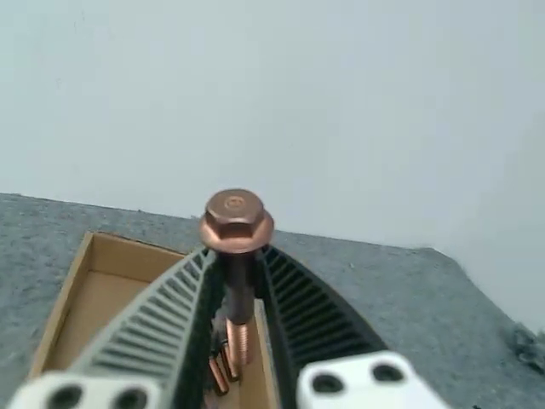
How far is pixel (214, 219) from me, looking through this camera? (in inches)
4.4 in.

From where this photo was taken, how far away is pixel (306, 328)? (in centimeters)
9.0 cm.

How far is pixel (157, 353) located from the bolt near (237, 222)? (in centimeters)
4.0 cm.

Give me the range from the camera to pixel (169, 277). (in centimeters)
10.7 cm.

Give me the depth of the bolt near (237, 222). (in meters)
0.109 m.

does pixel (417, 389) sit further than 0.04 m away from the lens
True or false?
True.

